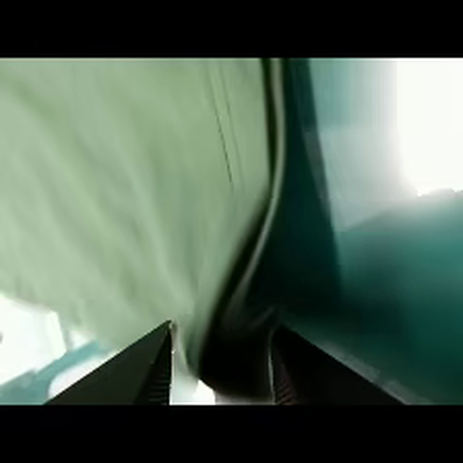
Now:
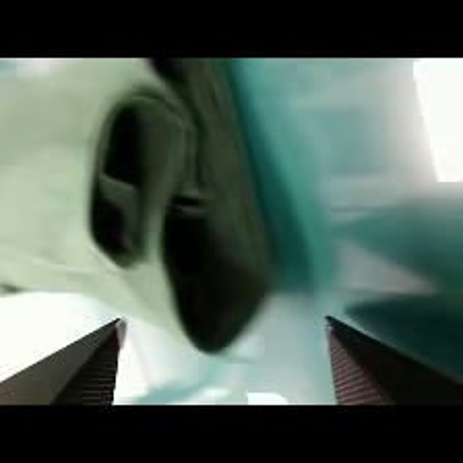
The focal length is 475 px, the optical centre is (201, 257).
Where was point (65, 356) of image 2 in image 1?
on the gripper
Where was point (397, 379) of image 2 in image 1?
on the gripper
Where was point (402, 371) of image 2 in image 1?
on the gripper
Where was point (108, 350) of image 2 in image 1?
on the gripper
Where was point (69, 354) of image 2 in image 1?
on the gripper
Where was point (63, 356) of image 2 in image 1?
on the gripper
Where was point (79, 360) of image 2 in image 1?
on the gripper
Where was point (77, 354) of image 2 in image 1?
on the gripper
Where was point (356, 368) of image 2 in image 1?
on the gripper
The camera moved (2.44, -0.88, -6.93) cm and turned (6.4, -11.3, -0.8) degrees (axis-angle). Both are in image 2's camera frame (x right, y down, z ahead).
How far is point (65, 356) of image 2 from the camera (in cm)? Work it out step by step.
Match in image 1: it moves with the camera, so can't triangulate
Estimated depth ≈ 13.5 cm
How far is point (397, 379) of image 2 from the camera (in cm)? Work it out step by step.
Match in image 1: it moves with the camera, so can't triangulate
Estimated depth ≈ 11.8 cm
